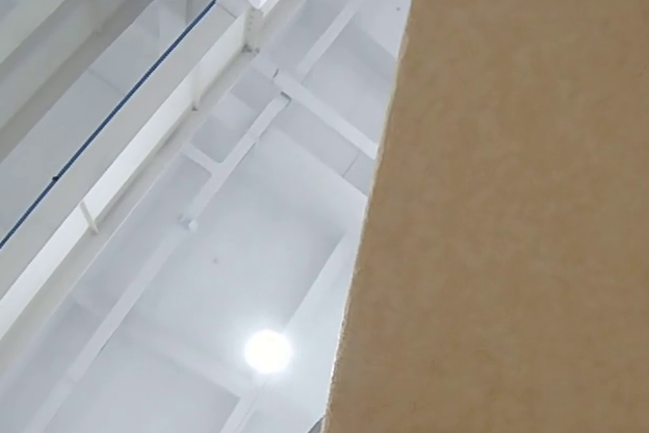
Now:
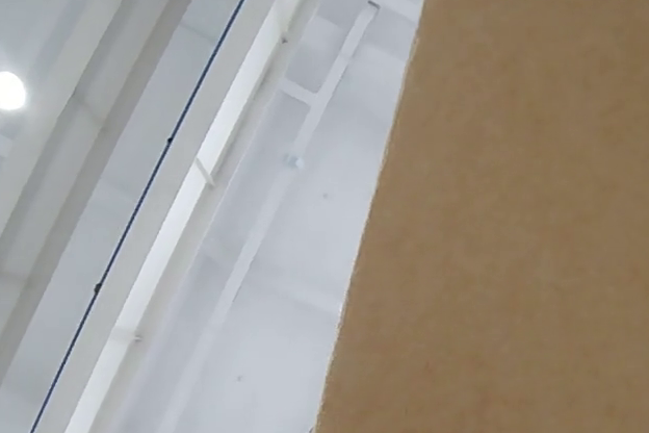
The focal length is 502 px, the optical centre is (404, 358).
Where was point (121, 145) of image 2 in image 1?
out of view
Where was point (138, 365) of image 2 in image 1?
out of view
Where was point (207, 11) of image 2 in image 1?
[120, 62]
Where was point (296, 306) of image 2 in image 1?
[170, 365]
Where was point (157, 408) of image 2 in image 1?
out of view
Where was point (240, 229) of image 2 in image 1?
[119, 279]
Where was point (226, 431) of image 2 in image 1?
out of view
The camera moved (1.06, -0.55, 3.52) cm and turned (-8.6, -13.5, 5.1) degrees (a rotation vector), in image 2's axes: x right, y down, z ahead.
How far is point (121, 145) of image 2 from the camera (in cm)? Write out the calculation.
Match in image 1: out of view, so can't triangulate
Depth by eye ≈ 303.6 cm
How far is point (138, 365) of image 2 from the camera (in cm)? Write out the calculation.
Match in image 1: out of view, so can't triangulate
Depth by eye ≈ 307.9 cm
